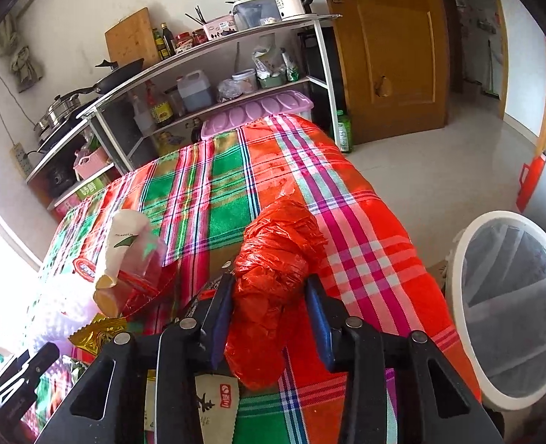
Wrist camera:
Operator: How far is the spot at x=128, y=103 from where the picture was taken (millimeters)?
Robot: Close to 935 mm.
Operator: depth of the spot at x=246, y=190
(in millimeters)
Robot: It's roughly 228 mm from the lens.
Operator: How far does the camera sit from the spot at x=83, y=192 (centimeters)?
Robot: 91.5 cm or so.
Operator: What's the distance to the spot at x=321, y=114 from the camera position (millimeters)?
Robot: It's 1096 mm away.
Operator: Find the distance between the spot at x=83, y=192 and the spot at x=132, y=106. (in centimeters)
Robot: Somewhere around 55.9 cm.
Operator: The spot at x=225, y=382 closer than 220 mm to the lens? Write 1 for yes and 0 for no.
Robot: 1
